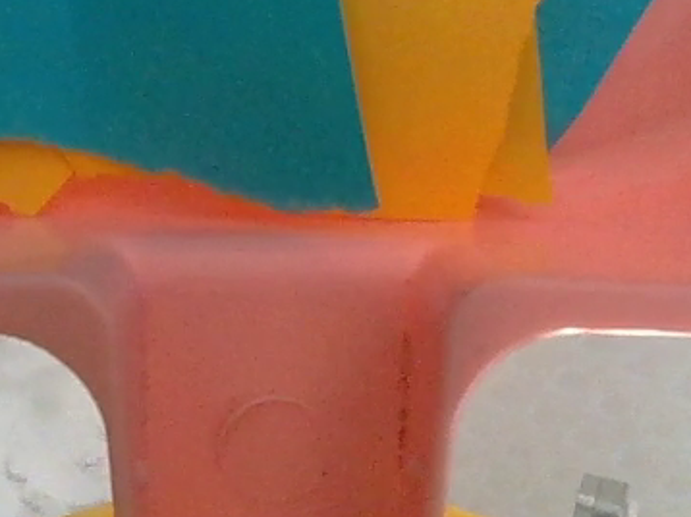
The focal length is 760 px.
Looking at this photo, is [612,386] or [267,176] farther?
[612,386]

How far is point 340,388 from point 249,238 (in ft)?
0.049

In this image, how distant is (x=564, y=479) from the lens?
0.845 m

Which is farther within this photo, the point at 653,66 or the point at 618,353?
the point at 618,353

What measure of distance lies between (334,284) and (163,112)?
0.079 ft

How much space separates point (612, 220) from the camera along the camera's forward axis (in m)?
0.075

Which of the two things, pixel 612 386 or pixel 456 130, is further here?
pixel 612 386

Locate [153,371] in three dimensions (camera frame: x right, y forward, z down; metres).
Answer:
(-0.016, 0.060, 0.009)

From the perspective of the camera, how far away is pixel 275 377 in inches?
2.42

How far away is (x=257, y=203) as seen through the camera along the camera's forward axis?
7.2 cm

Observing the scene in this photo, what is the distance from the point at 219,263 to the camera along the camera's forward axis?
60 mm

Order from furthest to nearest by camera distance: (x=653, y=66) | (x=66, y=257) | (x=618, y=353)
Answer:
(x=618, y=353)
(x=653, y=66)
(x=66, y=257)

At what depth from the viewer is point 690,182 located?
0.252 ft

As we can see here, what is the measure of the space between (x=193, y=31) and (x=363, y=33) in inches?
0.60

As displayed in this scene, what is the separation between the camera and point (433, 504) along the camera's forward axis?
0.063 meters

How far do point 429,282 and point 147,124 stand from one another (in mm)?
30

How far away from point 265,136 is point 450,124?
1.7 cm

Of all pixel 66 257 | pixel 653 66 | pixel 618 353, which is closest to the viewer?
pixel 66 257

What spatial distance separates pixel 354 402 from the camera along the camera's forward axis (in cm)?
6.3

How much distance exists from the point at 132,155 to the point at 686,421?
82.8 centimetres

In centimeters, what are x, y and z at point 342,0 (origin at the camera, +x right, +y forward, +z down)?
(0.0, 6.8, -2.3)

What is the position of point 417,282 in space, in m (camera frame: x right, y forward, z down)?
(0.006, 0.061, 0.002)

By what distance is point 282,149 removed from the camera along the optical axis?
0.233ft
